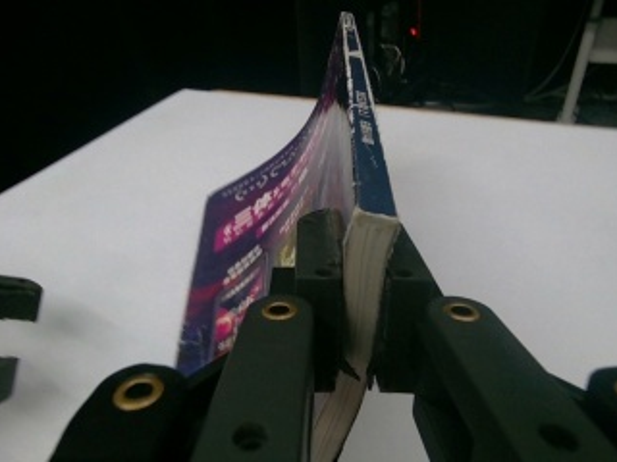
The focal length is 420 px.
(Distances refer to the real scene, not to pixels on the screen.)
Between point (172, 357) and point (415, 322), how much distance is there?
0.20 m

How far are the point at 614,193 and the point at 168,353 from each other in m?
0.32

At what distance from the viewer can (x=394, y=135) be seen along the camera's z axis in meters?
0.41

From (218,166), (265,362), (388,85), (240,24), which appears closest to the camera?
(265,362)

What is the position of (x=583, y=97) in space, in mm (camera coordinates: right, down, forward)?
(1136, -554, 1711)

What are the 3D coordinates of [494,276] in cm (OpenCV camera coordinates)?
(11.3, 2.7, 25.2)

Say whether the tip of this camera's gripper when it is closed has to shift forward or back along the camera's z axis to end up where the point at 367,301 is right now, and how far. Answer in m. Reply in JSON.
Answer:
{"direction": "back", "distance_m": 0.036}

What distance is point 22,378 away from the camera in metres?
0.24

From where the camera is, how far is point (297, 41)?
139.9cm

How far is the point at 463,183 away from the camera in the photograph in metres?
0.33

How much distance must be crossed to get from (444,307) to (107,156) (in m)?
0.47

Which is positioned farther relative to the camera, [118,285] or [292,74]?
[292,74]

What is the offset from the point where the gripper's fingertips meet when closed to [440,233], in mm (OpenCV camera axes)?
(81, -4, 176)

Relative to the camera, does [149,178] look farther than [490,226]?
Yes

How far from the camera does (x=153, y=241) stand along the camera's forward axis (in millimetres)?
328

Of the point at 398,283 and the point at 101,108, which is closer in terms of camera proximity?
the point at 398,283

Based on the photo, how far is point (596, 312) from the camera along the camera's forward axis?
8.77 inches

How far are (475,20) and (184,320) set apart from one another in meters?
1.57

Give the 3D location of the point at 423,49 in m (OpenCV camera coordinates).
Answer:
(0.483, -0.768, 1.755)

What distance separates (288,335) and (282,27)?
1533mm

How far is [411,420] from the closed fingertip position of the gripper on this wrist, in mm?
112

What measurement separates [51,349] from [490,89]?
1.63 metres

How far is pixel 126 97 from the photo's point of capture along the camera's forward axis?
1159 mm

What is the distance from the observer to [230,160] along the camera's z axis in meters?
0.41

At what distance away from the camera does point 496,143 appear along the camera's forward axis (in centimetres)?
36.9

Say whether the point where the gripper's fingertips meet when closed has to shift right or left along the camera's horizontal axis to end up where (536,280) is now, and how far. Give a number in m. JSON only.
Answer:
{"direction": "right", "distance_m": 0.125}

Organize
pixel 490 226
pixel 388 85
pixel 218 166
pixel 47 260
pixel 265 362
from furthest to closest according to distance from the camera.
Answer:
1. pixel 388 85
2. pixel 218 166
3. pixel 47 260
4. pixel 490 226
5. pixel 265 362
